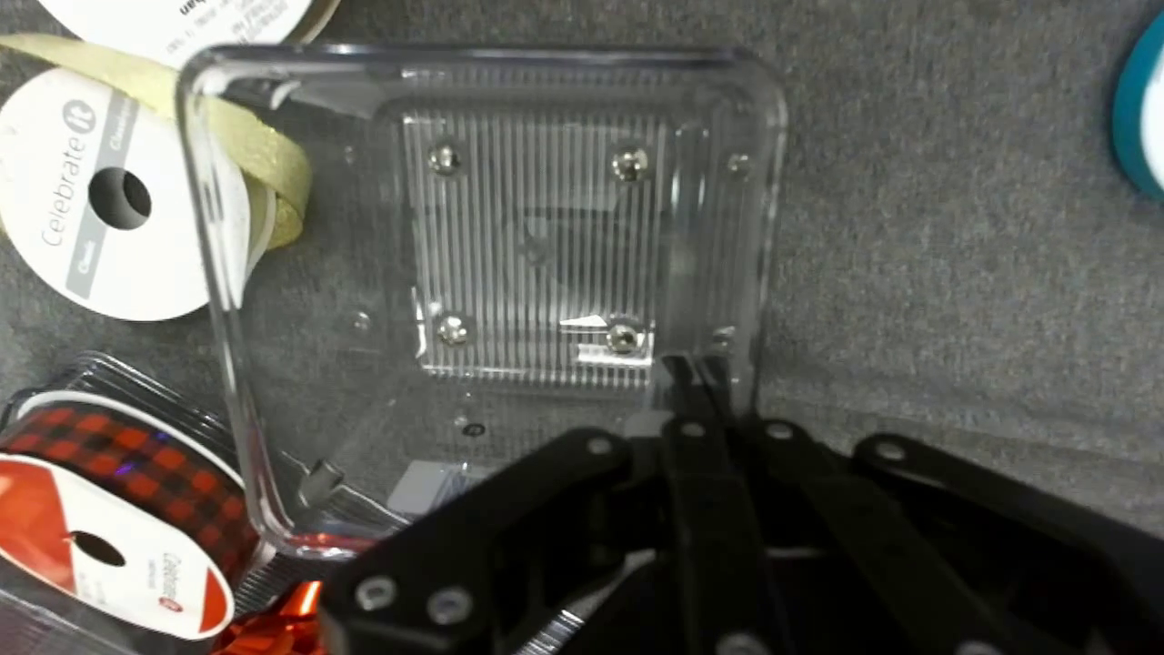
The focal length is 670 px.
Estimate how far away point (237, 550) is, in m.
0.226
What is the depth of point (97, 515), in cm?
21.0
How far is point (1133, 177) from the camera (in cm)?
22.1
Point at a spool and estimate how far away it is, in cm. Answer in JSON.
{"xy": [95, 187], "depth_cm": 21.7}
